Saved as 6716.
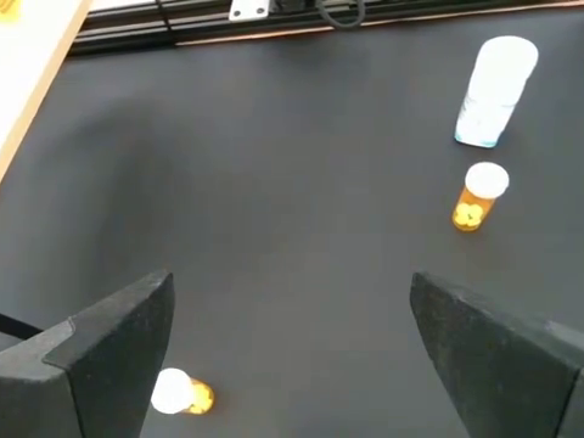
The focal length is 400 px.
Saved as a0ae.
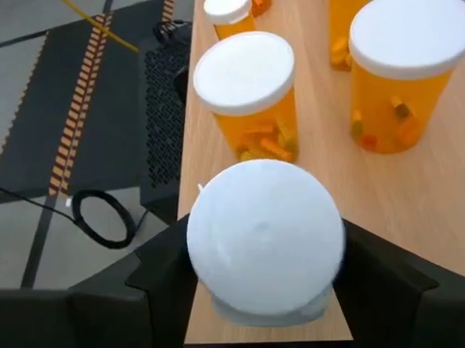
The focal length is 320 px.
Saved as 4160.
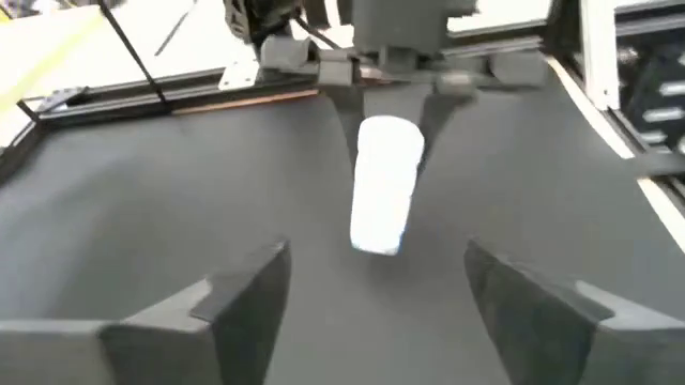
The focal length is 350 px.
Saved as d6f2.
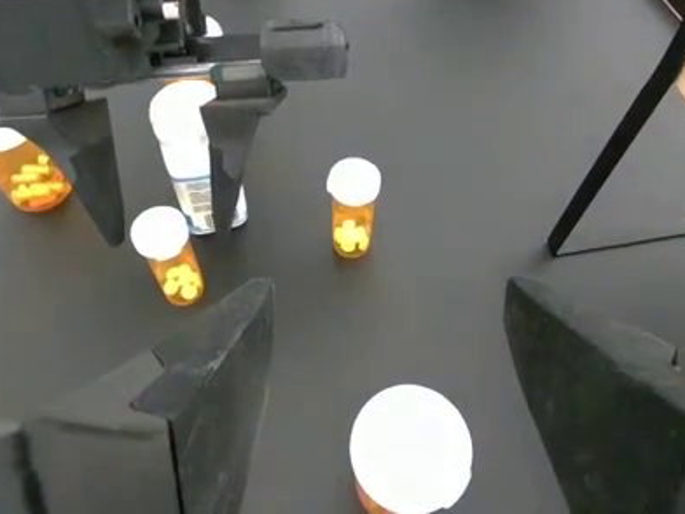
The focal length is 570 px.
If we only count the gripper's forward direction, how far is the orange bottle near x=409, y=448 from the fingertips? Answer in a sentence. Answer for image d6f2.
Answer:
Projected onto the approach axis, the distance from the fingertips to the orange bottle near x=409, y=448 comes to 7 cm.
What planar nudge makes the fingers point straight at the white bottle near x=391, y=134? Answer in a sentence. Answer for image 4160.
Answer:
You point straight at the white bottle near x=391, y=134 after moving 2 cm to the right and 2 cm up.
